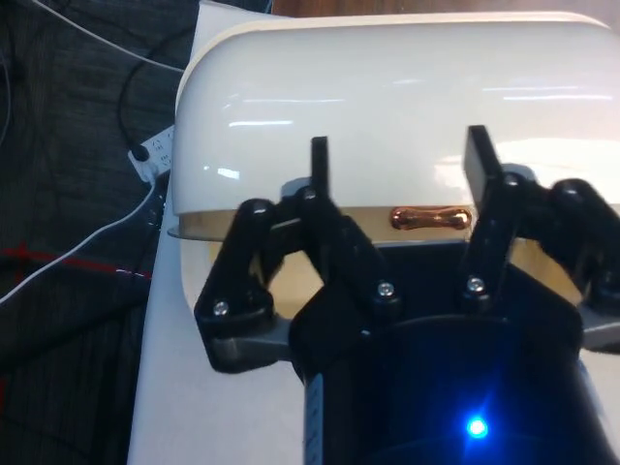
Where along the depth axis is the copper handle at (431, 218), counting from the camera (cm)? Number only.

31.2

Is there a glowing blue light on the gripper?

Yes, there is.

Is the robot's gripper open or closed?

It is open.

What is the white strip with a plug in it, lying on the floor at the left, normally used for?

It is used to supply electricity to several plugged-in devices.

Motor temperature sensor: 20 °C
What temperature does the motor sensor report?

The motor sensor reports 20 °C.

